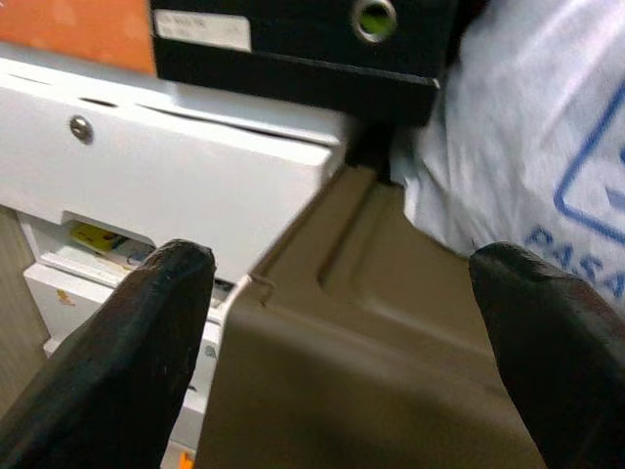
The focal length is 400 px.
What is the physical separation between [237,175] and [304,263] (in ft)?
0.403

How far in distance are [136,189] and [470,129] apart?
27.6cm

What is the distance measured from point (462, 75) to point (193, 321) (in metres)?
0.219

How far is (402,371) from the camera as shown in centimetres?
16.6

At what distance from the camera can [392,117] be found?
0.845 feet

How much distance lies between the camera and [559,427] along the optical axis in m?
0.069

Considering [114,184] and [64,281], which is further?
[64,281]

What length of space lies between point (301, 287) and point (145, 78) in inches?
9.10

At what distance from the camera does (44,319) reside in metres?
0.598

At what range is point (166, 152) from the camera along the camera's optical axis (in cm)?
31.6

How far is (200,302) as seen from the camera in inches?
3.54

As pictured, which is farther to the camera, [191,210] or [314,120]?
[191,210]

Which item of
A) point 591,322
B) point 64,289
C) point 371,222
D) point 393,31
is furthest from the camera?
point 64,289

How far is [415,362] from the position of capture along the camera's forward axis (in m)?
0.167

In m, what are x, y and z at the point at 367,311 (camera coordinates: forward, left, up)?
(0.195, -0.027, -0.039)

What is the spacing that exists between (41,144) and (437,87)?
13.69 inches

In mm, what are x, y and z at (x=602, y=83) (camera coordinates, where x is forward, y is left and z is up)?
(188, -135, 69)

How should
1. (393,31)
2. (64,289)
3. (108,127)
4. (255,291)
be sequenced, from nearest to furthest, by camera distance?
(255,291)
(393,31)
(108,127)
(64,289)

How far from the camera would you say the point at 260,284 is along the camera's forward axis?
0.627ft

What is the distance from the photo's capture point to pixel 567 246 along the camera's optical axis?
0.200 metres

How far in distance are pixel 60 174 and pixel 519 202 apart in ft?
1.280

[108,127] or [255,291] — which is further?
[108,127]

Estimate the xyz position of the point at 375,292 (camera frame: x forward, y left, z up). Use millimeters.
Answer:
(213, -33, -33)
